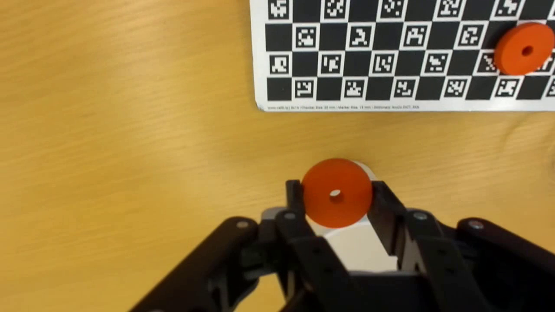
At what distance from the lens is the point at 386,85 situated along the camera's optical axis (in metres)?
0.252

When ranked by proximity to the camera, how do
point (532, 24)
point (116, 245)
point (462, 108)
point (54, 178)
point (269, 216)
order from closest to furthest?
point (269, 216), point (532, 24), point (462, 108), point (54, 178), point (116, 245)

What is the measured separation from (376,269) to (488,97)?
8.14 inches

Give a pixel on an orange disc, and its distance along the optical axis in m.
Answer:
(335, 173), 0.157 m

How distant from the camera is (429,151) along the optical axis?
0.941ft

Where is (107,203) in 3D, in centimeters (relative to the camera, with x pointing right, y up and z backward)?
(-17.5, -4.7, -32.5)

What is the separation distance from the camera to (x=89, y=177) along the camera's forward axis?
12.23 inches

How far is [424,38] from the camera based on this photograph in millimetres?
233

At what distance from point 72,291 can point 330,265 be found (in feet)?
1.381

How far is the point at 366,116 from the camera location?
273 mm

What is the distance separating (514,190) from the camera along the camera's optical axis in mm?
303

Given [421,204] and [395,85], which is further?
[421,204]

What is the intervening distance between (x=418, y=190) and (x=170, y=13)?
266 millimetres

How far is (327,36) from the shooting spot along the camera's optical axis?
23.5 centimetres

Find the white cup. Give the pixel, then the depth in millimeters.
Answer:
[360, 248], 337 millimeters

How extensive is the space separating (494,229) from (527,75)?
19.4 cm

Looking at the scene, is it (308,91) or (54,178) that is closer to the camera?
(308,91)

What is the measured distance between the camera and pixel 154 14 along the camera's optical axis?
24.1 centimetres

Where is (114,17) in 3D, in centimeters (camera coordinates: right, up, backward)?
(-12.6, 10.7, -24.4)
